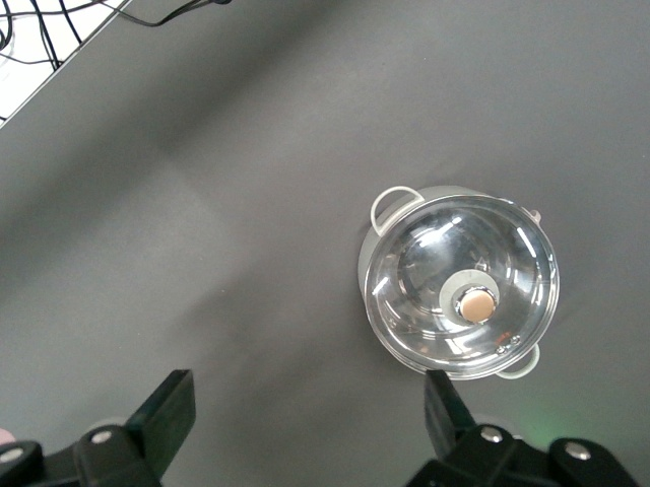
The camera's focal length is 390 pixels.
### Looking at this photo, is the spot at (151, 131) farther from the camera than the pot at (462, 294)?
Yes

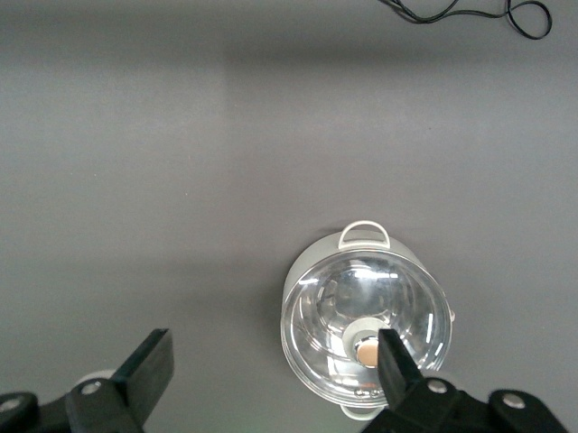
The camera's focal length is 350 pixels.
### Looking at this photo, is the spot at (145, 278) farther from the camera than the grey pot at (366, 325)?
Yes

